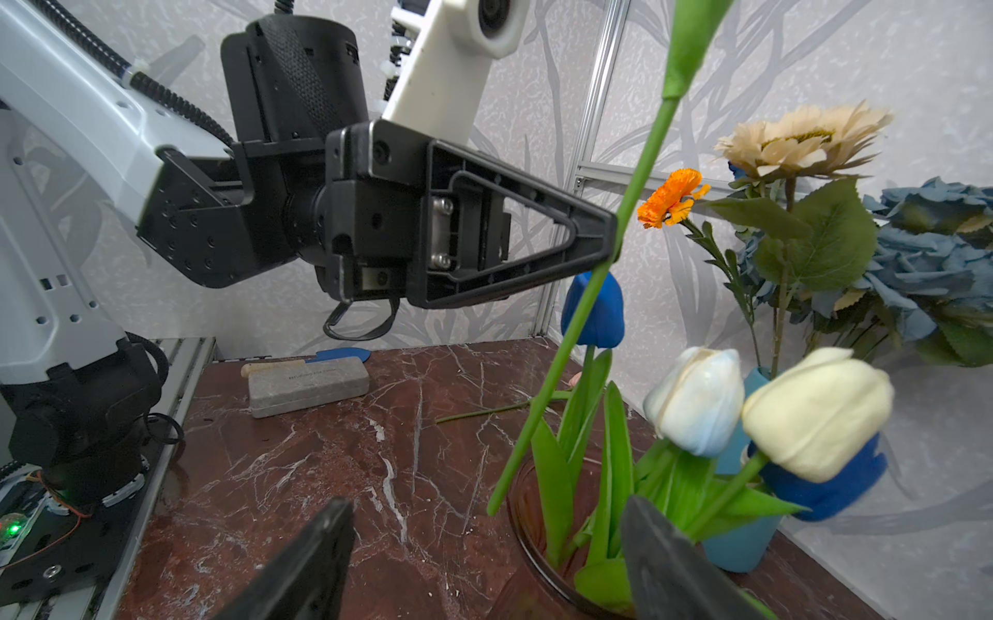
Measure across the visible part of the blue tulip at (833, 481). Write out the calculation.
Actual size ≈ 4.3 cm
Edge pixels: (777, 497), (886, 467)
Apparent size = √((886 − 777)² + (497 − 467)²) = 113 px
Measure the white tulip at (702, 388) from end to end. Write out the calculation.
Actual size ≈ 4.0 cm
Edge pixels: (674, 442), (724, 350)
Apparent size = √((724 − 674)² + (442 − 350)²) = 105 px
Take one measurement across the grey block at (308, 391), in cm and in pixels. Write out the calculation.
Actual size ≈ 6.4 cm
Edge pixels: (303, 365), (312, 406)
Apparent size = √((312 − 303)² + (406 − 365)²) = 42 px
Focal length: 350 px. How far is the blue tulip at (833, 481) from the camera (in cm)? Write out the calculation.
Depth = focal length × actual size ÷ apparent size = 350 × 4.3 ÷ 113 = 13.3 cm
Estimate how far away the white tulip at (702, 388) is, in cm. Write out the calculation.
Depth = focal length × actual size ÷ apparent size = 350 × 4.0 ÷ 105 = 13.3 cm
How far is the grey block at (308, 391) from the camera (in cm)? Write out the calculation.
Depth = focal length × actual size ÷ apparent size = 350 × 6.4 ÷ 42 = 53.3 cm
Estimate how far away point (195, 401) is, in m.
0.495
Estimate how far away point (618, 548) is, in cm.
17.4
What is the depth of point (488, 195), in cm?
15.5
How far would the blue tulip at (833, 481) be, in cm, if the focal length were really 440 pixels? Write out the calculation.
Depth = focal length × actual size ÷ apparent size = 440 × 4.3 ÷ 113 = 16.7 cm
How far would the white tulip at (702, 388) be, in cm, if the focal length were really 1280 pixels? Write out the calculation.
Depth = focal length × actual size ÷ apparent size = 1280 × 4.0 ÷ 105 = 48.8 cm
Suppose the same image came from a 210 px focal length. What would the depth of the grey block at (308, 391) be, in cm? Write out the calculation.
Depth = focal length × actual size ÷ apparent size = 210 × 6.4 ÷ 42 = 32.0 cm
